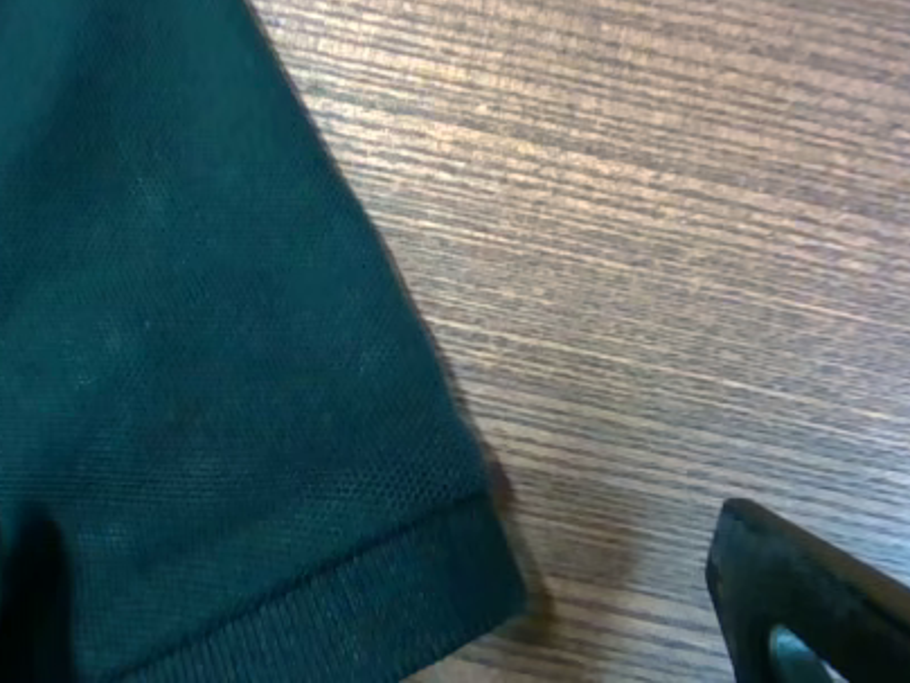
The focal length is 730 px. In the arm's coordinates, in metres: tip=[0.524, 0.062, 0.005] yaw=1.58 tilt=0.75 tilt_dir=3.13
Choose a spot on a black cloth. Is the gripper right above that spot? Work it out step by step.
Black cloth: pixel (19, 285)
Where the gripper would land: (356, 535)
Error right in the image: about -0.053 m
Error up in the image: about 0.036 m
Image right, in the arm's axes = (cos(yaw), sin(yaw)) = (cos(1.58), sin(1.58)) = (-0.009, 1.000)
Image up, in the arm's axes = (-sin(yaw), cos(yaw)) = (-1.000, -0.009)
Move = error right * image right + error up * image up = -0.053 * (-0.009, 1.000) + 0.036 * (-1.000, -0.009) = (-0.036, -0.053) m
Goal = tip + move = (0.524, 0.062) + (-0.036, -0.053) = (0.488, 0.009) m
Distance to move = sqrt((-0.036)^2 + (-0.053)^2) = 0.064 m
Lined up (within 0.02 m)? 0.064 >= 0.02, so no
